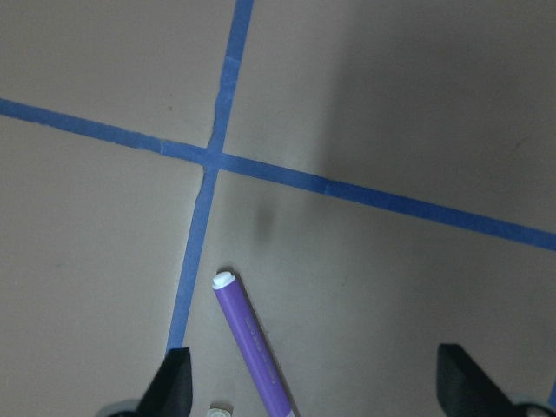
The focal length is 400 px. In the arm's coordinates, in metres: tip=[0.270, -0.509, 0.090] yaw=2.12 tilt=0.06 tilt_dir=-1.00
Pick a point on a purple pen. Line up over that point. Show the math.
Purple pen: at (228, 291)
Where the gripper would land: (310, 285)
Offset right in the picture ≈ -0.049 m
Offset up in the picture ≈ 0.000 m
Picture right, in the arm's axes = (cos(yaw), sin(yaw)) = (cos(2.12), sin(2.12)) = (-0.522, 0.853)
Picture up, in the arm's axes = (-sin(yaw), cos(yaw)) = (-0.853, -0.522)
Move = offset right · picture right + offset up · picture up = -0.049 · (-0.522, 0.853) + 0.000 · (-0.853, -0.522) = (0.026, -0.042) m
New position = tip + move = (0.270, -0.509) + (0.026, -0.042) = (0.296, -0.551) m
Distance to move = √(0.026² + (-0.042)²) = 0.049 m
Lined up before the move (within 0.02 m)? 0.049 ≥ 0.02, so no
